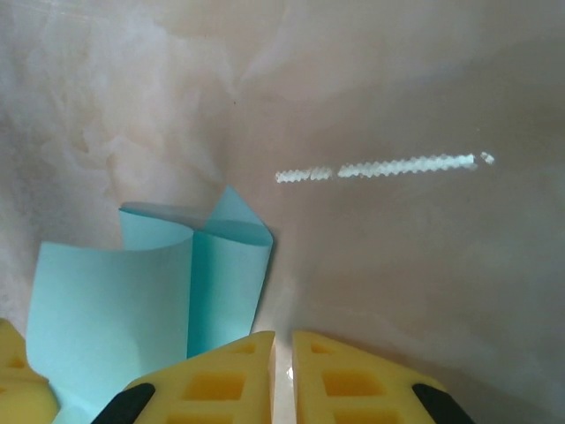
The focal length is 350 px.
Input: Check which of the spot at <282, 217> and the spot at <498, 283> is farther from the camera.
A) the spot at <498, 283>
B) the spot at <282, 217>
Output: B)
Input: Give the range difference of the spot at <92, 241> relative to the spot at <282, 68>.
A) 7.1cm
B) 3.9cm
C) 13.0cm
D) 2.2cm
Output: A)
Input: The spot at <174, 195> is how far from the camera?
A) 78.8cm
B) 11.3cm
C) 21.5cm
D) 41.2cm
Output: B)
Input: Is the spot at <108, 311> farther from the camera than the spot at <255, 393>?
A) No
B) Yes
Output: B)
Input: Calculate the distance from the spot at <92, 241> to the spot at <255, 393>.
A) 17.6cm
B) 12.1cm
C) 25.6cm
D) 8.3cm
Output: B)
